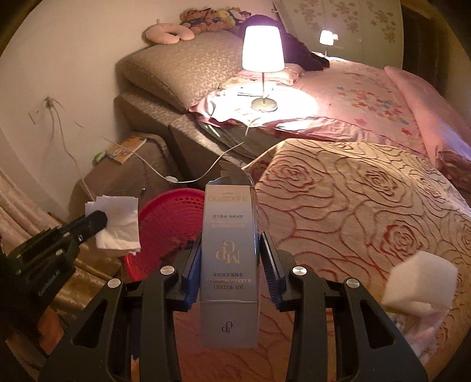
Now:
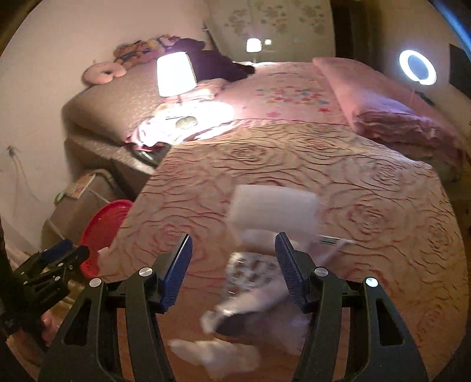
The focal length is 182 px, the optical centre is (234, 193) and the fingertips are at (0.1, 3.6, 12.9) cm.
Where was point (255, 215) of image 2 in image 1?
[428, 290]
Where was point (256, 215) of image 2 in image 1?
[429, 290]
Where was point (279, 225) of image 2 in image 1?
[436, 299]
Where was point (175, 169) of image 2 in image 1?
[302, 178]
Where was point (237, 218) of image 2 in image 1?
[417, 292]
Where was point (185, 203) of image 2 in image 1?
[323, 236]
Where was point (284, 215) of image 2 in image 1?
[444, 291]
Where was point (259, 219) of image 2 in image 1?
[430, 293]
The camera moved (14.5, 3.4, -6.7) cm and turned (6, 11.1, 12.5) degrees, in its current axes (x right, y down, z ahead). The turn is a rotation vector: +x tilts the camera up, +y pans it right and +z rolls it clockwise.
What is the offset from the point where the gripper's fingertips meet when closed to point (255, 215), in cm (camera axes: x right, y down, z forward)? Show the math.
In image 1: (428, 290)
Lens distortion: too large to triangulate
Depth by eye ≈ 15.1 cm
Right of the camera = (x − centre x) × depth / focal length = (255 − 234) × 15.1 / 182 = 1.7 cm
Down from the camera = (y − centre y) × depth / focal length = (215 − 193) × 15.1 / 182 = 1.8 cm
Offset = (right, down, depth) − fingertips = (1.7, 1.8, 15.1) − (0.1, 3.6, 12.9) = (1.6, -1.8, 2.2) cm
Between the fingers? no
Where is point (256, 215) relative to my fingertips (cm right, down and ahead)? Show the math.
In image 1: (429, 290)
Lens distortion: too large to triangulate
Depth by eye ≈ 15.1 cm
Right of the camera = (x − centre x) × depth / focal length = (256 − 234) × 15.1 / 182 = 1.8 cm
Down from the camera = (y − centre y) × depth / focal length = (215 − 193) × 15.1 / 182 = 1.8 cm
Offset = (right, down, depth) − fingertips = (1.8, 1.8, 15.1) − (0.1, 3.6, 12.9) = (1.7, -1.8, 2.2) cm
Between the fingers? no
